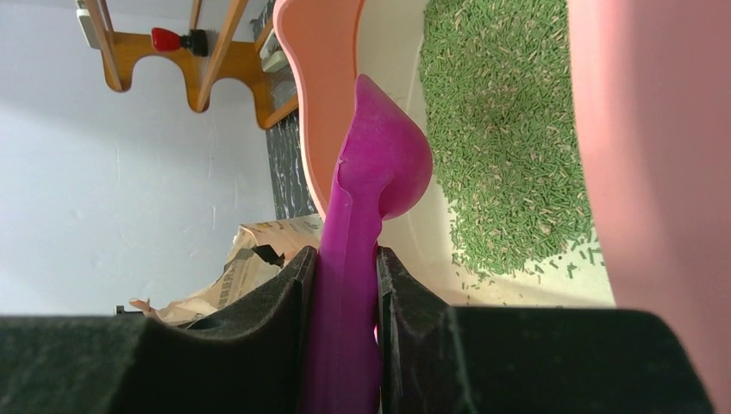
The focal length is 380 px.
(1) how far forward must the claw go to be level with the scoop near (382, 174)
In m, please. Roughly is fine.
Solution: about 0.03 metres
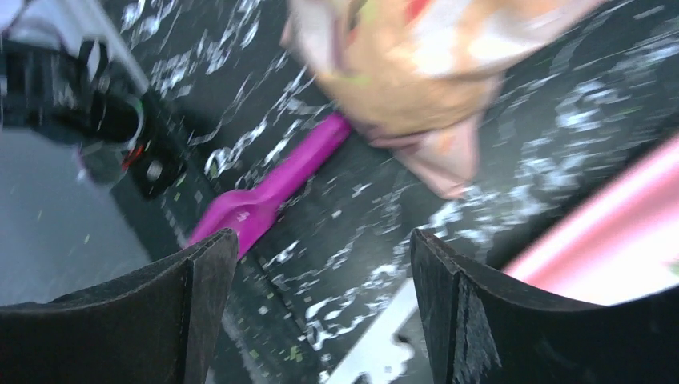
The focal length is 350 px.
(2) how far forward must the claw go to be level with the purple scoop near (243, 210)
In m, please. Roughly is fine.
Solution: about 0.12 metres
